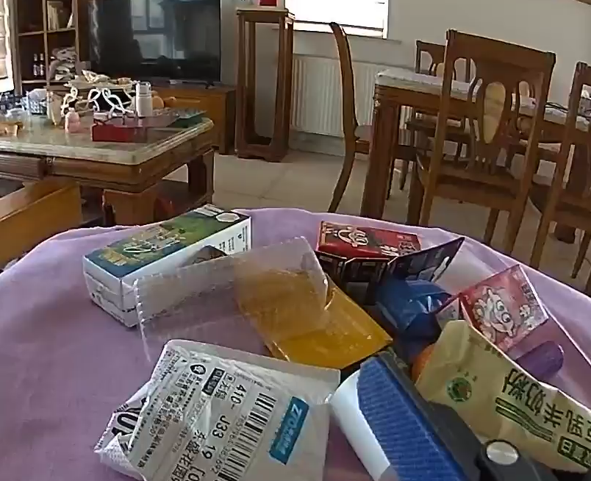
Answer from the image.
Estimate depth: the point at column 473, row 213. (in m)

2.700

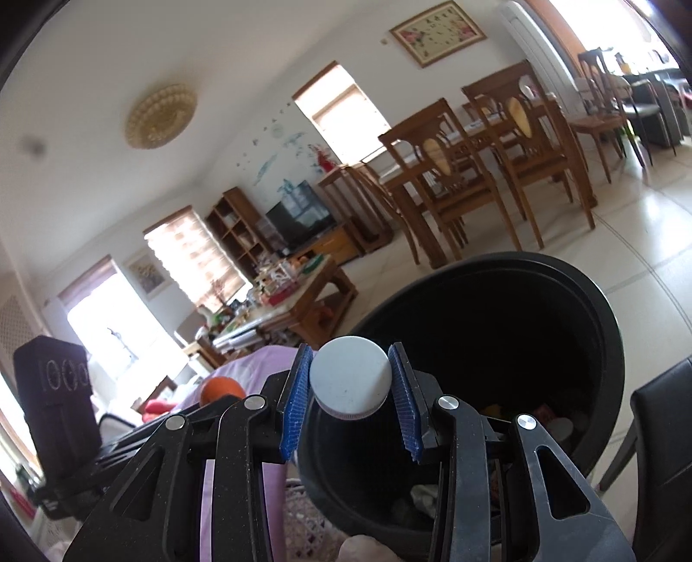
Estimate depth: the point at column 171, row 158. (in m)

2.941

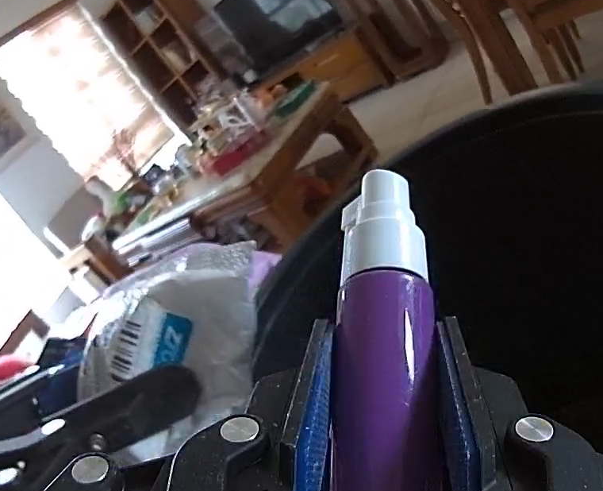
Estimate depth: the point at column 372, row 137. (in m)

2.743

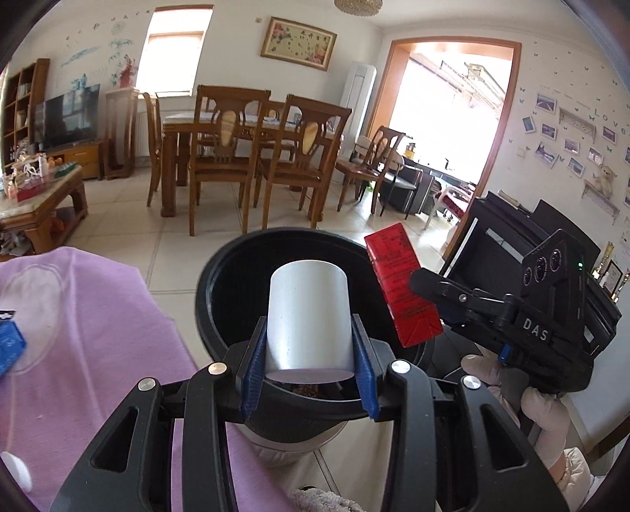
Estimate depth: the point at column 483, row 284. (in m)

1.535

